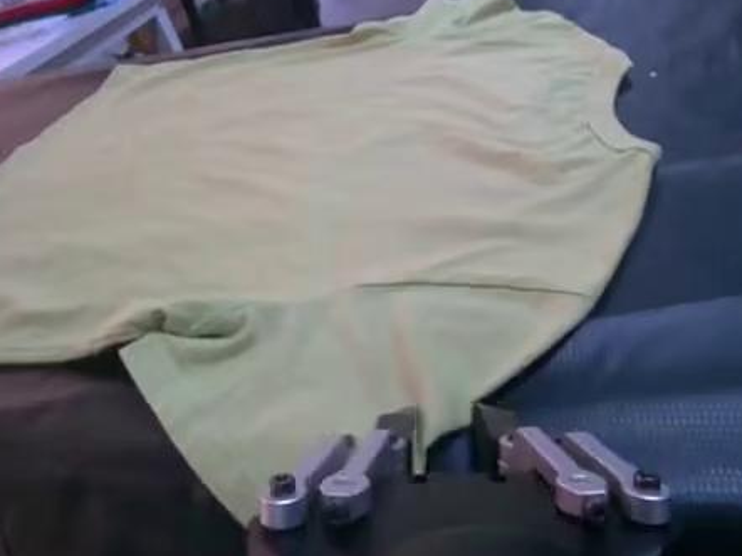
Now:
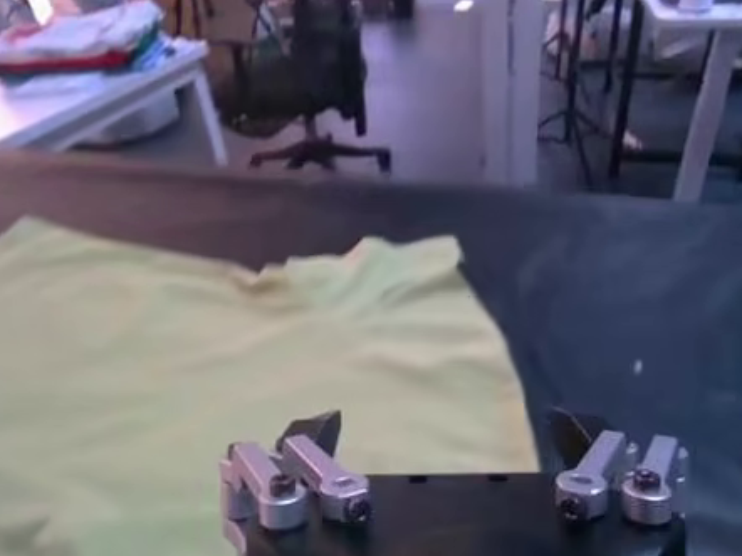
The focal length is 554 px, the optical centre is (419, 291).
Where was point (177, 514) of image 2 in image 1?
[279, 240]
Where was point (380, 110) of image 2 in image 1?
hidden
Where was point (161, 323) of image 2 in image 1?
[210, 145]
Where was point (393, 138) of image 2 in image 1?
hidden
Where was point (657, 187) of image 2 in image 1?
hidden
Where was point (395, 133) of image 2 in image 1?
hidden
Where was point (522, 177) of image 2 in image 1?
hidden
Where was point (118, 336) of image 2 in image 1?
[173, 162]
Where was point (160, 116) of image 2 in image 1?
hidden
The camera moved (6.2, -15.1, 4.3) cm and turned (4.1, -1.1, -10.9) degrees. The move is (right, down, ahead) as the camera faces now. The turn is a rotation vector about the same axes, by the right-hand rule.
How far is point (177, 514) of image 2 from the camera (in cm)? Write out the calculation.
Match in image 1: (279, 240)
Lens distortion: small
Corrected for the turn = (279, 240) rotated by (-4.1, 1.1, 10.9) degrees = (299, 255)
Parallax in y = 255 - 514 = -259 px
Pixels from centre = 255 - 291 = -36 px
Depth = (focal length · move down - pixels from centre · move ahead) / parallax = (554 · (-15.1) - (-36) · 4.3) / (-259) = (-8365.4 - (-154.8)) / (-259) = -8210.6 / (-259) = 31.7 cm
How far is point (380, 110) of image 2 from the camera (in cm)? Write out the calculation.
Match in image 1: hidden, so can't triangulate
Estimated depth ≈ 300.6 cm
